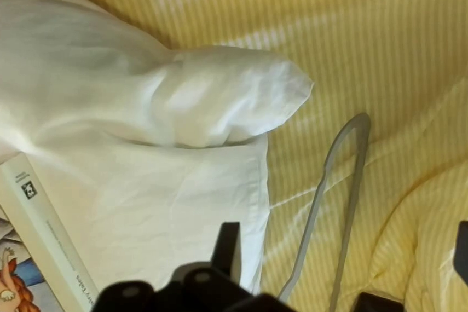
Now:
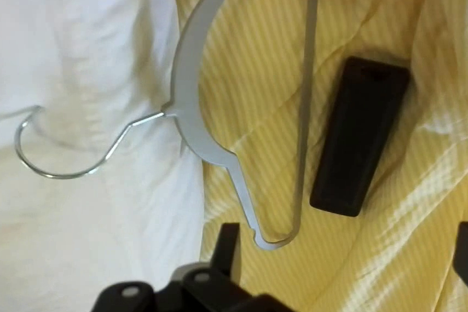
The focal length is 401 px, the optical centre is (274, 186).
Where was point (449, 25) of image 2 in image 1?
[432, 293]
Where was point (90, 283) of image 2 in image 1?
out of view
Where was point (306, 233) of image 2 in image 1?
out of view
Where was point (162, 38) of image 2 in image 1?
hidden
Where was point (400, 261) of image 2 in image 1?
out of view
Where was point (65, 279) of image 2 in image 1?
out of view
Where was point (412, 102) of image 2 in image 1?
out of view
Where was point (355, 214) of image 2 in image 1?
out of view
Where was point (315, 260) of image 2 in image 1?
out of view
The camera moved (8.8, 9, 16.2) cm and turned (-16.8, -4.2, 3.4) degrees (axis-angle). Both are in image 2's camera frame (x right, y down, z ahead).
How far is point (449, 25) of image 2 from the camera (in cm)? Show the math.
Match in image 1: (432, 293)
Lens distortion: small
Without the rotation = (432, 293) rotated by (16.8, 4.2, -3.4) degrees = (464, 164)
Shift in y = 164 - 25 = 139 px
Pixels from centre = 164 - 186 = -22 px
Depth = (focal length · move down - pixels from centre · move ahead) / shift = (401 · 9 - (-22) · 16.2) / 139 = (3609 - (-356.4)) / 139 = 3965.4 / 139 = 28.5 cm
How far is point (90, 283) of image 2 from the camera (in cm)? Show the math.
Match in image 1: out of view, so can't triangulate
Depth ≈ 30.7 cm
